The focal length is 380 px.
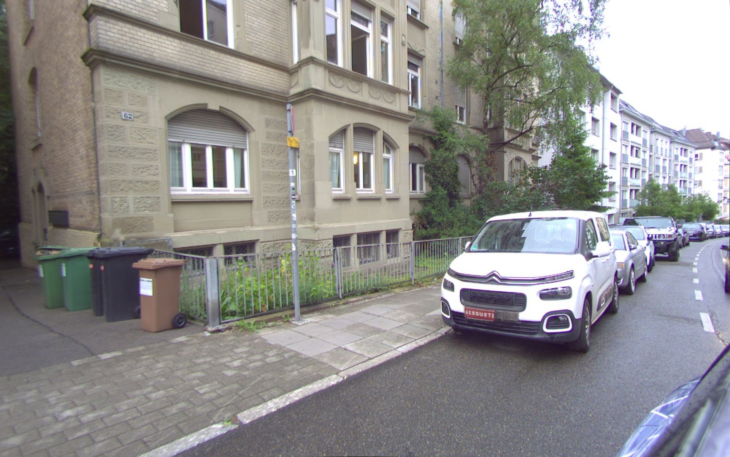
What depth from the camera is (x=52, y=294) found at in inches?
267

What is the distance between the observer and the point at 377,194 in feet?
37.4

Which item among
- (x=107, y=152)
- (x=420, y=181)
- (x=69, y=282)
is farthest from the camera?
(x=420, y=181)

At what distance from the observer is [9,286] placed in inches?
395

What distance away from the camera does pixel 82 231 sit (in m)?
8.30

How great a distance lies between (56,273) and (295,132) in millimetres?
5116

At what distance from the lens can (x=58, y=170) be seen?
32.5 feet

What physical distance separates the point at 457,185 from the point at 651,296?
1023 centimetres

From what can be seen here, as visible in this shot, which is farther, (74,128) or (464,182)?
(464,182)

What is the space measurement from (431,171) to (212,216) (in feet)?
31.9

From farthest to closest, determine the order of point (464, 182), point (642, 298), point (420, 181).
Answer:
point (464, 182) → point (420, 181) → point (642, 298)

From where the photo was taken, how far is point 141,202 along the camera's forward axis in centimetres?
749

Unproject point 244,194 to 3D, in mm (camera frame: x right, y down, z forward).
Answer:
(-2853, -695, 9337)

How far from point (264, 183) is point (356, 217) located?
272cm

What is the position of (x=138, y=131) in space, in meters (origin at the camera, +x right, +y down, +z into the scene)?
(-4.36, -1.76, 7.43)

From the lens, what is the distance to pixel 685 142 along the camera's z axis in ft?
225

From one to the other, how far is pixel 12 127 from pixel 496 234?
19.7m

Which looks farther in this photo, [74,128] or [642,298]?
[74,128]

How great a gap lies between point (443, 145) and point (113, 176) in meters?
12.5

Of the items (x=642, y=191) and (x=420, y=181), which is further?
(x=642, y=191)

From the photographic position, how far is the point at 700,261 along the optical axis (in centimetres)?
1510

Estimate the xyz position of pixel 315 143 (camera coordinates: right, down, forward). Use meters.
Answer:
(-1.15, -1.98, 9.61)

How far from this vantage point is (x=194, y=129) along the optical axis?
27.9ft
